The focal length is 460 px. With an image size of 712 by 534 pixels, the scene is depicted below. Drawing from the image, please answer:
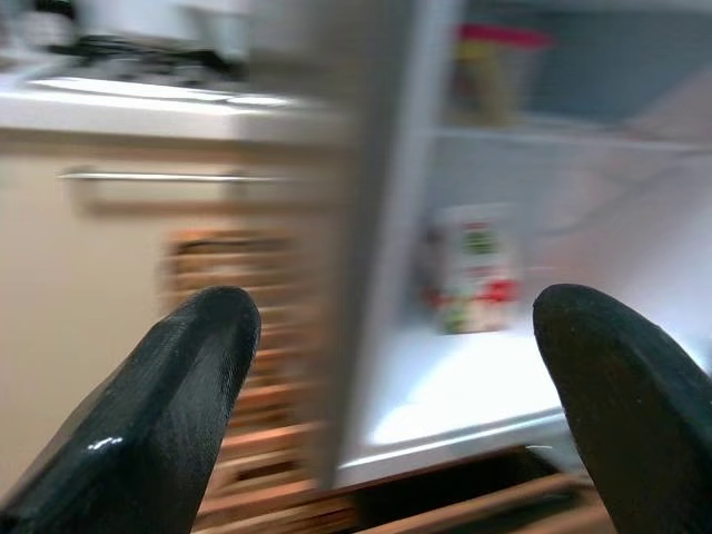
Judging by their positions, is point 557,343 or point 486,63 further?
point 486,63

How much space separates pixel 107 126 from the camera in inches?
21.11

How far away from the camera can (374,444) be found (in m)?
0.311

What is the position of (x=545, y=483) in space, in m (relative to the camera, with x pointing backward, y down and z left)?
(-0.343, 0.162, -0.143)

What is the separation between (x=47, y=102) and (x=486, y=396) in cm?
55.1

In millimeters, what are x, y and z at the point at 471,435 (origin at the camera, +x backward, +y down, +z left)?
(-334, 123, -84)

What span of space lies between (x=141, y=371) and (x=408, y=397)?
297 mm

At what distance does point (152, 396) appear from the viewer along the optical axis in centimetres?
6.0

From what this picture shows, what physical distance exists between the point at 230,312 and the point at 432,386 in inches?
11.55

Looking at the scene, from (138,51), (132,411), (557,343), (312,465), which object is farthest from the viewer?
(138,51)

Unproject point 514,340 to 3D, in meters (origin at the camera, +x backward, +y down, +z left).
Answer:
(-0.416, 0.065, -0.144)

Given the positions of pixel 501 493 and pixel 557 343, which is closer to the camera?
pixel 557 343

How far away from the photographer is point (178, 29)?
0.867m

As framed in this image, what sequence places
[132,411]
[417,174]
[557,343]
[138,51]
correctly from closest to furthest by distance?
[132,411] < [557,343] < [417,174] < [138,51]

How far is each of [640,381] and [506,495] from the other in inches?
12.10

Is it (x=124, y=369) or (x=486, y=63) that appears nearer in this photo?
(x=124, y=369)

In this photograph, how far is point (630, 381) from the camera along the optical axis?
0.069 metres

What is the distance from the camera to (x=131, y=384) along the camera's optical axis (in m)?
0.062

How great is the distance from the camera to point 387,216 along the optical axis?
0.715ft

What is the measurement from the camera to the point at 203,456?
73mm

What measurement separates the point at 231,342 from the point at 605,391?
0.216 feet

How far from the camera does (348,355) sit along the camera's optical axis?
0.262 metres
